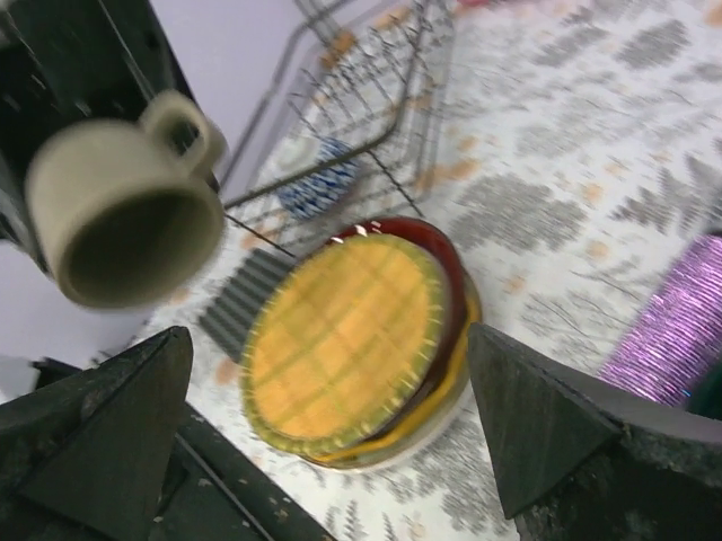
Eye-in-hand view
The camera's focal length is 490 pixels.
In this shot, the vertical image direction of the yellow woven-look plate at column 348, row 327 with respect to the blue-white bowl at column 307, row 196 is down.
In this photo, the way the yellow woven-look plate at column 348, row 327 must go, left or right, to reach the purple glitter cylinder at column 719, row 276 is right.
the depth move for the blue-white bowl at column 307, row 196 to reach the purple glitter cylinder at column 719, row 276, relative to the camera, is closer
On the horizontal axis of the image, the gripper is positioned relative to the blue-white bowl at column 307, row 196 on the right.
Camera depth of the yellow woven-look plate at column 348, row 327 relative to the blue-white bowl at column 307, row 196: closer.
